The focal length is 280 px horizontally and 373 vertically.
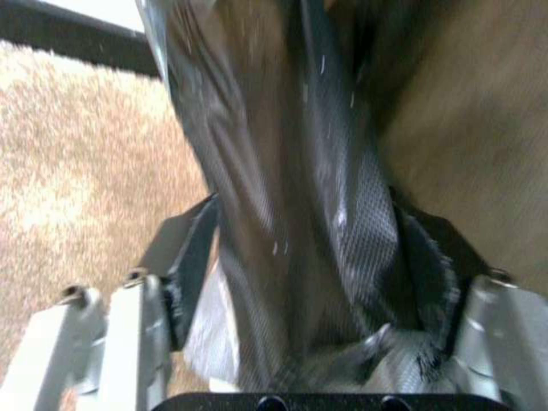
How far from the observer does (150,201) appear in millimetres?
326

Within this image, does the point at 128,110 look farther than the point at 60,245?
Yes

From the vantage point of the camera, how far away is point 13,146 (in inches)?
10.74

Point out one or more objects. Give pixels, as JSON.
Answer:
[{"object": "trash bag", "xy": [319, 228]}]

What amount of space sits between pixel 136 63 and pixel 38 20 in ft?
0.309

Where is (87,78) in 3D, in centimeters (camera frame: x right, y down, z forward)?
(-22.0, -11.5, 32.4)

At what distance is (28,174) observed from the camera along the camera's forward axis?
27.2cm

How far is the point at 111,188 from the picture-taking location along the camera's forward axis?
30.8 centimetres

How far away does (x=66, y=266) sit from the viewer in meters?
0.267

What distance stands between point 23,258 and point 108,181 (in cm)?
9.2

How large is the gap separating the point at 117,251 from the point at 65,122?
0.123 m

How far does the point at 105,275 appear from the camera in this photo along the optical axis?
0.919 feet

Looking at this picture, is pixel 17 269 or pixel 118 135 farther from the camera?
pixel 118 135

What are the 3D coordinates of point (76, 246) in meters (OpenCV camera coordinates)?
(-0.197, 0.029, 0.275)

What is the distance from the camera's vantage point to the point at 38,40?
295mm

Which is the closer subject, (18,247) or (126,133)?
(18,247)

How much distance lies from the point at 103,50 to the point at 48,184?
0.428 feet

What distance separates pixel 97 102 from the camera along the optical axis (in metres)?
0.325
